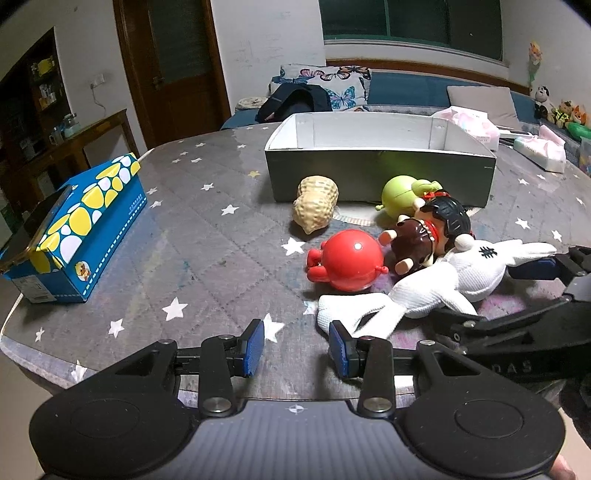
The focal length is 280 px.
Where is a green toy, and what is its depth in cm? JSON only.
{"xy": [401, 194], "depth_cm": 25.4}
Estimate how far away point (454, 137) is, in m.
0.38
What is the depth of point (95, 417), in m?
0.04
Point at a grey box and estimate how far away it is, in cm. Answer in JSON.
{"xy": [360, 150], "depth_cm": 27.7}
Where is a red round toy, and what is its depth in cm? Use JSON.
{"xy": [349, 260], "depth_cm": 19.5}
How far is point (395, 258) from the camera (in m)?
0.25
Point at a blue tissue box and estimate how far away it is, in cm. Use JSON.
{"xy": [68, 276], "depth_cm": 22.2}
